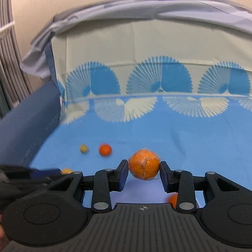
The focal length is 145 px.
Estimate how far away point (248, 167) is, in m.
0.29
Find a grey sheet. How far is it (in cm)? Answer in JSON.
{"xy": [164, 15], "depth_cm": 42.8}
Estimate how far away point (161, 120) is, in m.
0.49
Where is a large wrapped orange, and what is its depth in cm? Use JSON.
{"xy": [144, 166], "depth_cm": 13.9}
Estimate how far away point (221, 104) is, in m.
0.52
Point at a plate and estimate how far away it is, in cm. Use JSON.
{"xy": [141, 190], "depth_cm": 29.7}
